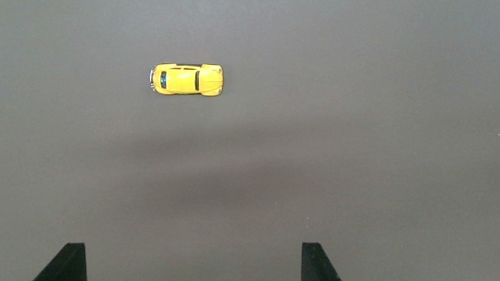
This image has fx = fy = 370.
Question: gap between jaw tips and the yellow beetle car seen at (170,78) in metres? Reply in plain English.
Answer: From the end effector fingertips to the yellow beetle car seen at (170,78) it is 0.40 m.

